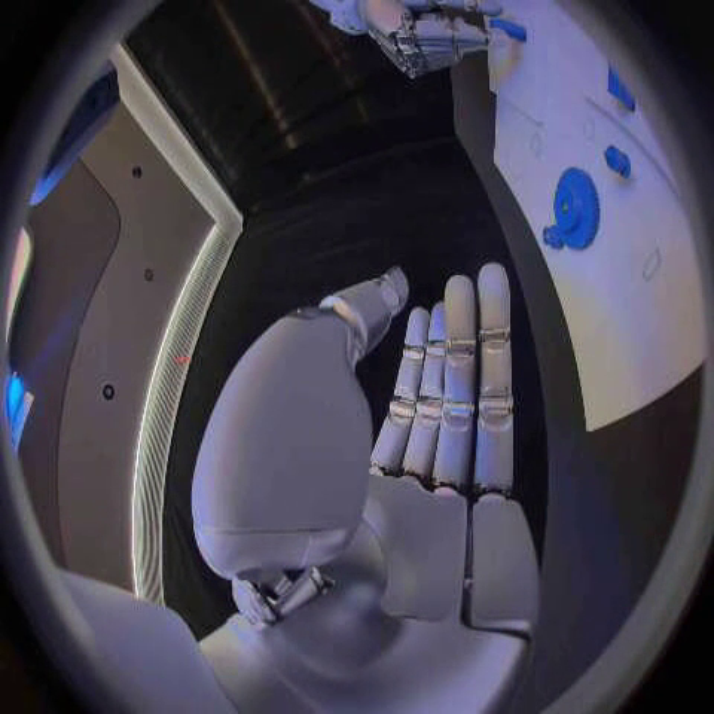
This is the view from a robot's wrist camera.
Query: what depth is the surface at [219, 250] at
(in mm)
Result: Roughly 1374 millimeters.
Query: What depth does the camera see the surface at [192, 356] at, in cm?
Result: Roughly 127.3 centimeters.
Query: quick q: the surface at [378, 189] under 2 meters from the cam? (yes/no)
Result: Yes.
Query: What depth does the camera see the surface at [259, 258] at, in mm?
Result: Roughly 1224 millimeters.
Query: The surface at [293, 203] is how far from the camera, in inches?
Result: Roughly 50.3 inches.
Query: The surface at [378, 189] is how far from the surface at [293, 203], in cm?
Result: Roughly 70.7 centimeters.
